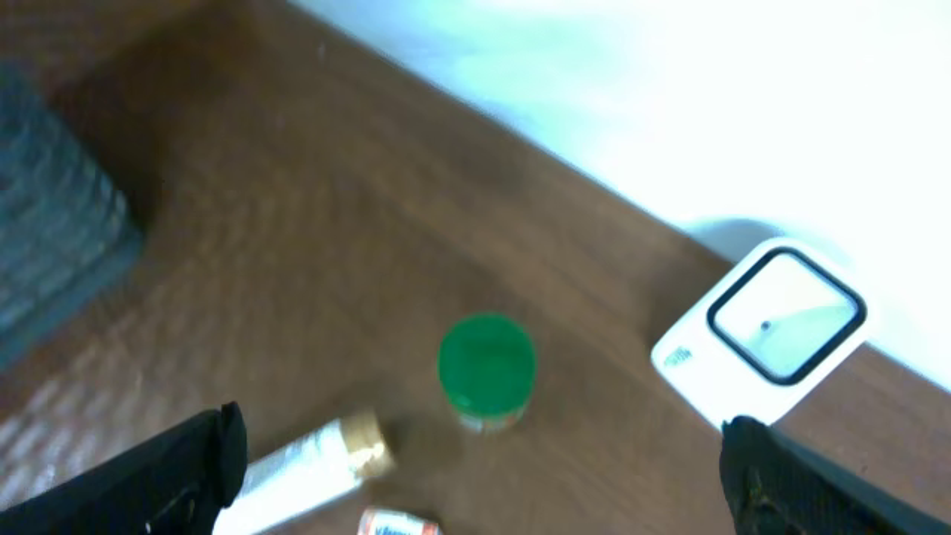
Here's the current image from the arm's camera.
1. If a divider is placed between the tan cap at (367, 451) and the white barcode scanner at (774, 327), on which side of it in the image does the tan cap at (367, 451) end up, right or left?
left
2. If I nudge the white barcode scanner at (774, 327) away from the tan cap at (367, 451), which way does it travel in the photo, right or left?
right
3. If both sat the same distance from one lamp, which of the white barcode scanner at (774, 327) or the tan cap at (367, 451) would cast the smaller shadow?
the tan cap
